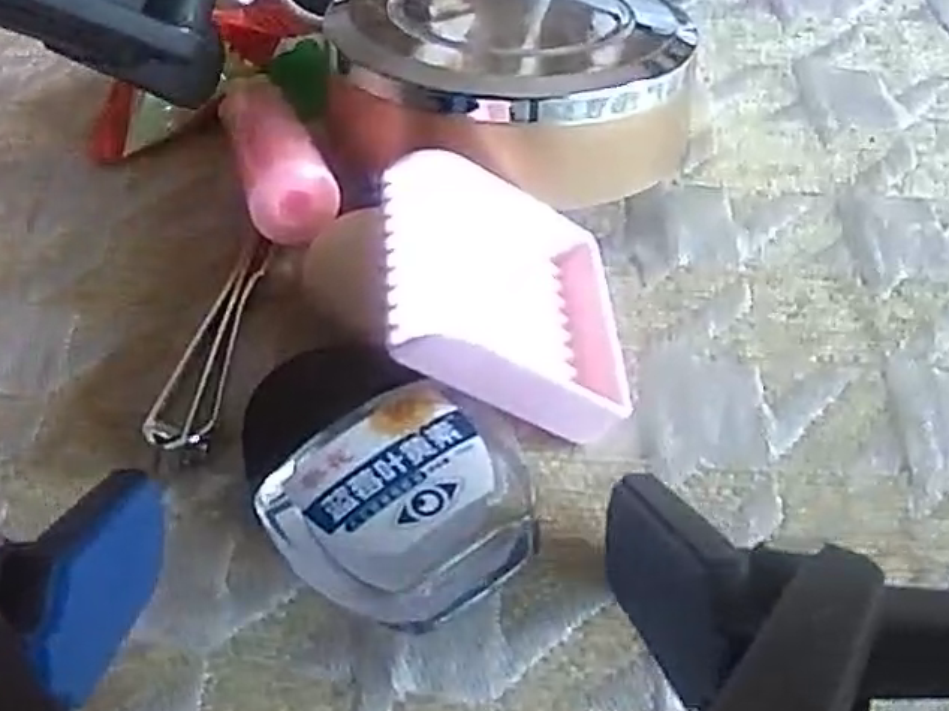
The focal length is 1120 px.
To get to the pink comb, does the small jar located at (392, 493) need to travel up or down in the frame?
up
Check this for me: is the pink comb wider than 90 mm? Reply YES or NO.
NO
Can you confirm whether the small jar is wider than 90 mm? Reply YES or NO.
NO
